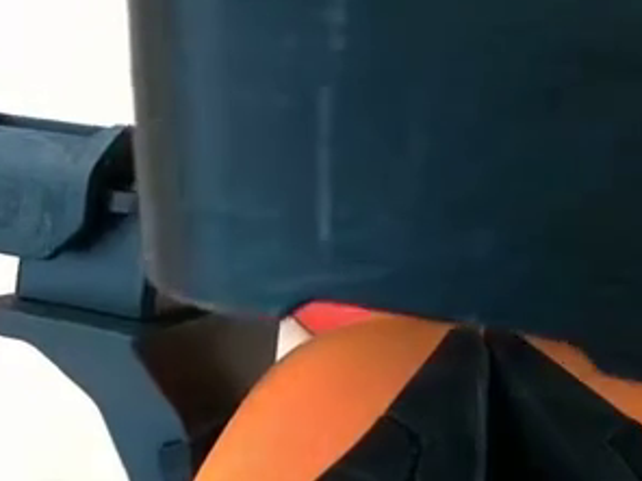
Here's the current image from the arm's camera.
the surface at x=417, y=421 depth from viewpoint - 7 cm
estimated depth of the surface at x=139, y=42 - 6 cm
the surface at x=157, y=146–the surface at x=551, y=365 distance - 6 cm
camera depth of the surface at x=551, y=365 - 9 cm
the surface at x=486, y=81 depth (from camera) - 5 cm
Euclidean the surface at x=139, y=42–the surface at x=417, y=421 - 5 cm
